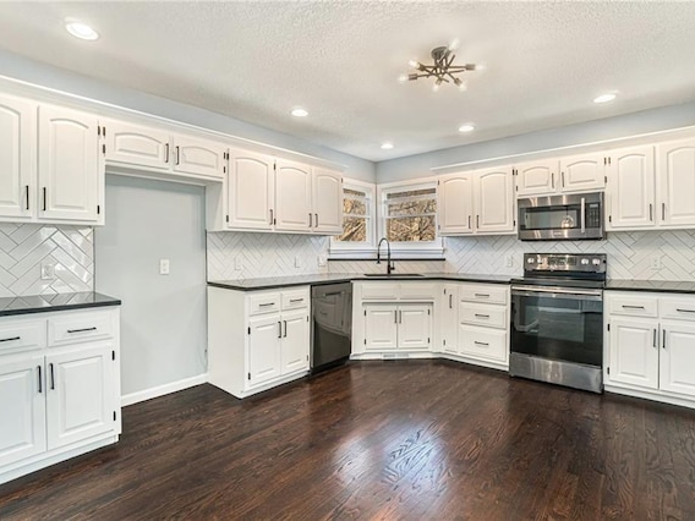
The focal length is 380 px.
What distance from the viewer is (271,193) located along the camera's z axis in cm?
377

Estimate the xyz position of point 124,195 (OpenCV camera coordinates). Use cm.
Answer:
(-181, -53, 305)

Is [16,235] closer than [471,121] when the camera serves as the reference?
Yes

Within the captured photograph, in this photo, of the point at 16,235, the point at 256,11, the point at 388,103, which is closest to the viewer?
the point at 256,11

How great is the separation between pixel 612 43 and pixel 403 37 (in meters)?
1.34

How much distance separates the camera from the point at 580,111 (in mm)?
3671

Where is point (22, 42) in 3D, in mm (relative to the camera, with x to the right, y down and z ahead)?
(-2050, -1377, 2371)

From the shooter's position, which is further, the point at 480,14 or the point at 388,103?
the point at 388,103

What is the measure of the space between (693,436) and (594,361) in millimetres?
862

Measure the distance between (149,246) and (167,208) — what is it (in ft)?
1.20

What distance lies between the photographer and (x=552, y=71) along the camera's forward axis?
283 cm

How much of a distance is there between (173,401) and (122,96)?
100.0 inches

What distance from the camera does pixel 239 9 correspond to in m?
2.07

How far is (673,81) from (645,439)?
2.69 metres

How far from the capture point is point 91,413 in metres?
2.37

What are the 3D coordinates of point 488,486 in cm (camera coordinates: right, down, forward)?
(75, 120, 204)

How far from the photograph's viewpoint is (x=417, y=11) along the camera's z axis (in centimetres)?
210

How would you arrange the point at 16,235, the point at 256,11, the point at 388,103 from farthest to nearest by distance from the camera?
the point at 388,103 > the point at 16,235 > the point at 256,11

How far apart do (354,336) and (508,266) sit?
1.97 meters

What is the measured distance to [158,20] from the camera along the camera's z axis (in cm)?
215

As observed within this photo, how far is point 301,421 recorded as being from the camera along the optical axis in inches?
111

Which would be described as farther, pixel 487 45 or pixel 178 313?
pixel 178 313

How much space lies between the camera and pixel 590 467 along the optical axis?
2.22m
